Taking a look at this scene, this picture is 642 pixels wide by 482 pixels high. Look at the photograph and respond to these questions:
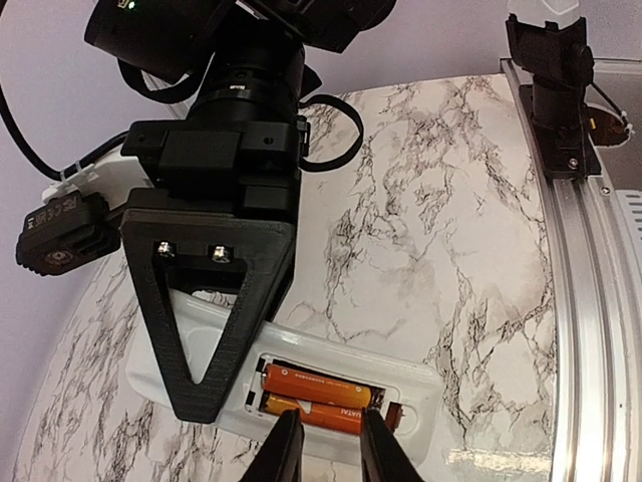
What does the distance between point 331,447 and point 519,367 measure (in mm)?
176

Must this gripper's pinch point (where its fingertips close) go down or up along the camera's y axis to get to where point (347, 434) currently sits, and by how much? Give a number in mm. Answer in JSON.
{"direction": "down", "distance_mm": 18}

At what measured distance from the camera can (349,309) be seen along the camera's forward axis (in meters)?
0.307

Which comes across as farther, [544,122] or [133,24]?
[544,122]

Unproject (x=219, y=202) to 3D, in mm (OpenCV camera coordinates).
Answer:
(-38, -16, 115)

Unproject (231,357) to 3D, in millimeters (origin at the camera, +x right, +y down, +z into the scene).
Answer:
(-34, 38, 112)

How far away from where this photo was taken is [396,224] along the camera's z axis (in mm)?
347

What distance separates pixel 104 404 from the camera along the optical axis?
34.2 centimetres

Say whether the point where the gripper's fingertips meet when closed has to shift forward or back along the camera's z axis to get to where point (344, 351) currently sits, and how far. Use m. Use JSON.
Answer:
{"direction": "forward", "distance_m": 0.033}

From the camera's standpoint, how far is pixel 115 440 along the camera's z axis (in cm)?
30.3

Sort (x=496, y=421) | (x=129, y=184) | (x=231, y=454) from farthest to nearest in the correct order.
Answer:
(x=231, y=454)
(x=496, y=421)
(x=129, y=184)

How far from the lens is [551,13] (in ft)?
0.695

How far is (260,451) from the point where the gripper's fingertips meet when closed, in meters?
0.030

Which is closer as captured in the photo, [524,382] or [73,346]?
[524,382]

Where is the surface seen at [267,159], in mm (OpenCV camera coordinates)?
(-20, -29, 109)

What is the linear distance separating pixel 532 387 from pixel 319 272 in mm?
227

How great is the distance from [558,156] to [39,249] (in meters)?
0.441

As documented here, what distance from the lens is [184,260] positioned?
0.384 ft

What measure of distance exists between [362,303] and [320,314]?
4.1 cm

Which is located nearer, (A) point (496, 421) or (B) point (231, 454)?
(A) point (496, 421)

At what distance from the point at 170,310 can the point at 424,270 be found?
0.780 ft

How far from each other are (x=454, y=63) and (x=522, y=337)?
0.479m

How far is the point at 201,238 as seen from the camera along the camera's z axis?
0.112m

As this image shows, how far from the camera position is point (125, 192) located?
140mm

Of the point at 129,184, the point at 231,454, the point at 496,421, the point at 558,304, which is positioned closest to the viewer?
the point at 129,184

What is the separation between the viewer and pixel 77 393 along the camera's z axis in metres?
0.372

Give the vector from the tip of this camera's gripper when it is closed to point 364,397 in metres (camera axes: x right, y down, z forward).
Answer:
(0.013, 0.004, 0.027)
